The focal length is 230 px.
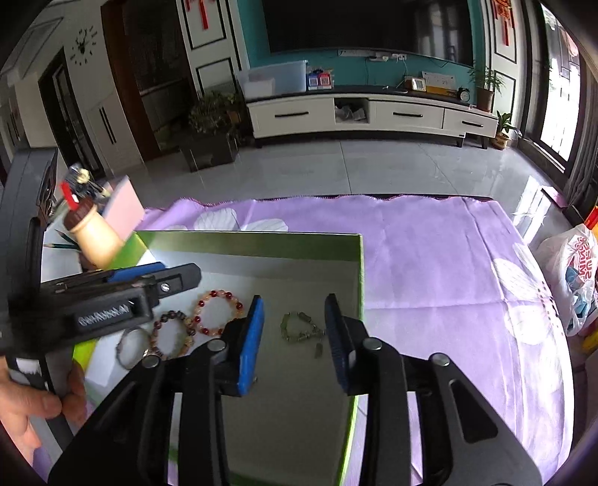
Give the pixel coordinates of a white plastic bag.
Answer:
(572, 269)

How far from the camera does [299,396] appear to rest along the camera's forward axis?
16.5cm

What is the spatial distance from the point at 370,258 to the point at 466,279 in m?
0.126

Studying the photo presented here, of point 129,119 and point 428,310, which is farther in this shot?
point 129,119

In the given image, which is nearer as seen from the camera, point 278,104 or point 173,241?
point 173,241

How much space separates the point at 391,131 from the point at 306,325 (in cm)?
169.5

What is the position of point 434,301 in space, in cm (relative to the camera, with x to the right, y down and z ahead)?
(14.7, 6.3, 20.8)

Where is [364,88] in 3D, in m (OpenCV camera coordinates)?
(0.503, -1.125, 1.346)

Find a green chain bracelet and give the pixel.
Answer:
(301,329)

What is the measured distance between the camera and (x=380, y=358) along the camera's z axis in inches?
2.64

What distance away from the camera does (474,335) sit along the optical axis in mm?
170

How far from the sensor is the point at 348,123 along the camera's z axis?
143.6cm

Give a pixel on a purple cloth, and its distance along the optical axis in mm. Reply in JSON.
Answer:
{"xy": [429, 261], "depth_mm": 245}

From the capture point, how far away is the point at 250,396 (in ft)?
0.554

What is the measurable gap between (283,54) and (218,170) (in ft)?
3.448

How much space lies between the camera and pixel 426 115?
4.222ft

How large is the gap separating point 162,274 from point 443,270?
0.282 metres

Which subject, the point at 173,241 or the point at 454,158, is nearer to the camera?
the point at 173,241

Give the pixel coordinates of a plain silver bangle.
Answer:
[130,345]

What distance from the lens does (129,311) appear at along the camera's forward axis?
0.274ft

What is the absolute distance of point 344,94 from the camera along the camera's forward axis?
1.293m
